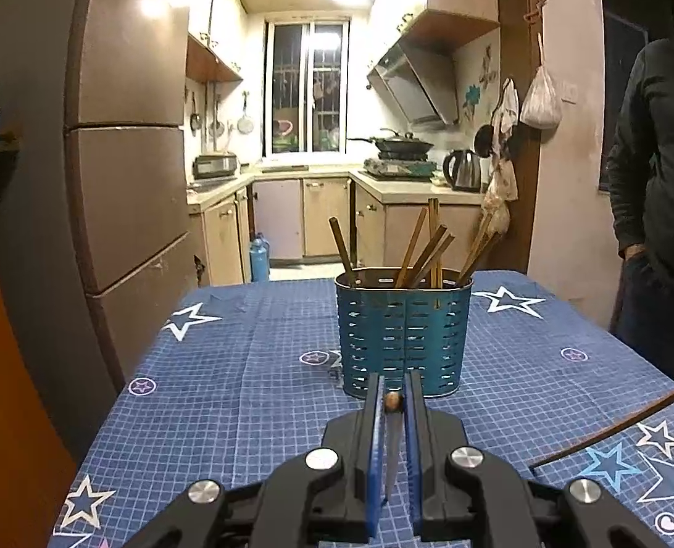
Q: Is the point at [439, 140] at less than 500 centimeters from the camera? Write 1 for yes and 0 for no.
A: 1
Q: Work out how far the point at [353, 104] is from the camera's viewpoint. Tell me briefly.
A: About 331.6 centimeters from the camera.
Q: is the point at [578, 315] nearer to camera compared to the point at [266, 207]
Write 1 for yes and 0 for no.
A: 1
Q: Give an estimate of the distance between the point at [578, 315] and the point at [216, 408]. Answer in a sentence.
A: I'd say 63.3 centimeters.
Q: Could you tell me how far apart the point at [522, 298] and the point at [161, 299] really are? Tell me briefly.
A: approx 91.0 centimeters
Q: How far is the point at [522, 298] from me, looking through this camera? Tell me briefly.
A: 69.1 centimeters from the camera.
